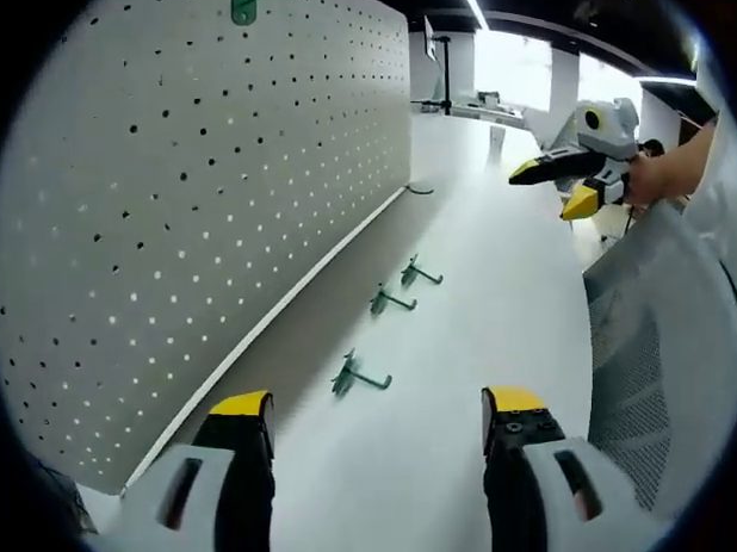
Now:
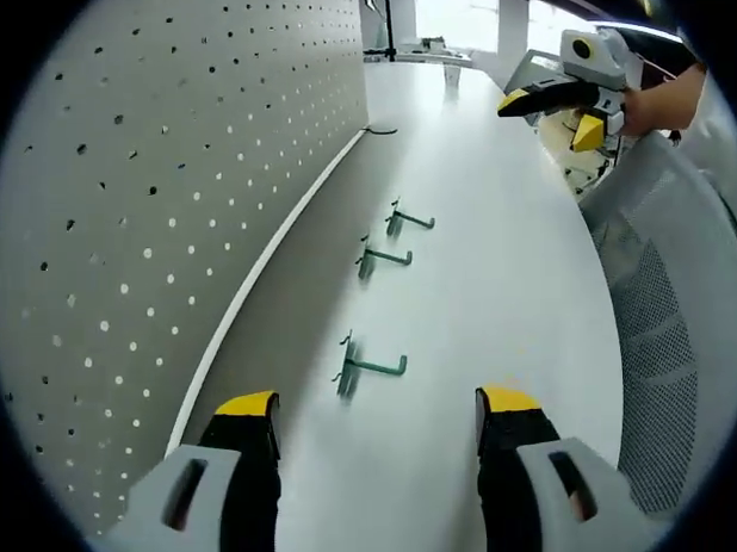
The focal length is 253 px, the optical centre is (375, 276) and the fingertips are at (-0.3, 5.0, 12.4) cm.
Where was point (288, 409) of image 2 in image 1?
[281, 413]
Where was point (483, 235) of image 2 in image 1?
[484, 294]
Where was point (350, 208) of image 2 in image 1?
[372, 260]
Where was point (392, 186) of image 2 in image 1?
[415, 244]
